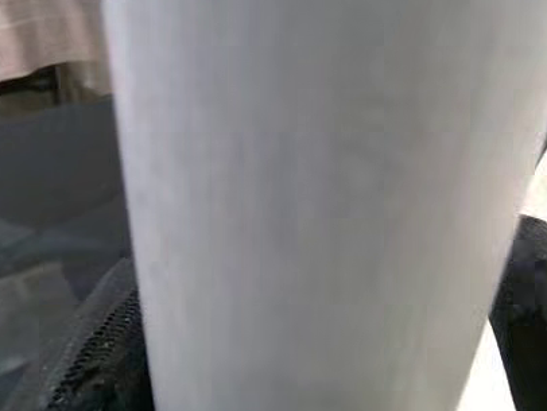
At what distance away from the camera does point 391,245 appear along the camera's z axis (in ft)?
0.174

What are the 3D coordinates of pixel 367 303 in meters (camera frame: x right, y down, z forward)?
(0.009, 0.010, 0.054)

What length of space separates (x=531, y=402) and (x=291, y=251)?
44 mm

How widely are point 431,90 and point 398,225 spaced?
1.3 cm

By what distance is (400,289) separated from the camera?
0.054 meters

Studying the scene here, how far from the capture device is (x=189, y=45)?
4.8cm

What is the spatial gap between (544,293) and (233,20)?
2.09 inches

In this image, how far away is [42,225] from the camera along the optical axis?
383 millimetres

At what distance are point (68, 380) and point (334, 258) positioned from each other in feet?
0.110

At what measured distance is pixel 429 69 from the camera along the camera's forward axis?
46 mm

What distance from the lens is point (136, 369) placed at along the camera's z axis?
64 millimetres

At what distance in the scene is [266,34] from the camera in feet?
0.149

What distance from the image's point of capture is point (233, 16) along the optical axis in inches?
1.80

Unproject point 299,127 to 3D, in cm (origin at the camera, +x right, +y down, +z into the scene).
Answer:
(0.2, -0.7, 4.8)

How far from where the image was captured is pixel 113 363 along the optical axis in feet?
0.210

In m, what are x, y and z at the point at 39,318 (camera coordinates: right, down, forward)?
(-0.128, 0.062, 0.307)
